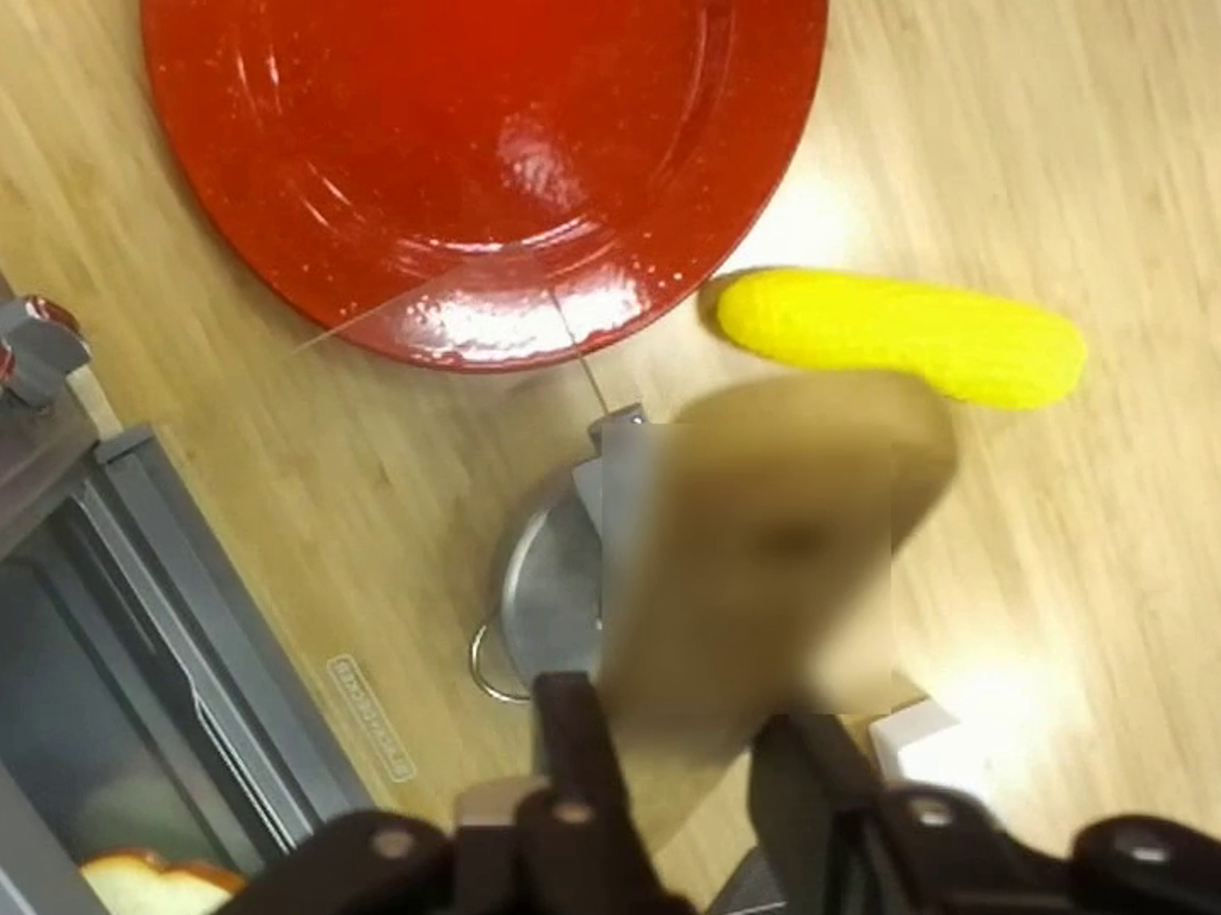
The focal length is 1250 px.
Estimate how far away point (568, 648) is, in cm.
51.0
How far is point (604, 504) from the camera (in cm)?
43.9
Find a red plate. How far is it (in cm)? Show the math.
Pixel: (497, 153)
Endpoints: (189, 180), (778, 180)
Apparent span = 778 - 189 = 589 px
Actual span ~ 23.1 cm
Distance from the camera = focal length * actual span / apparent span = 1250 * 23.1 / 589 = 49.0 cm
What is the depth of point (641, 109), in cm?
50.2
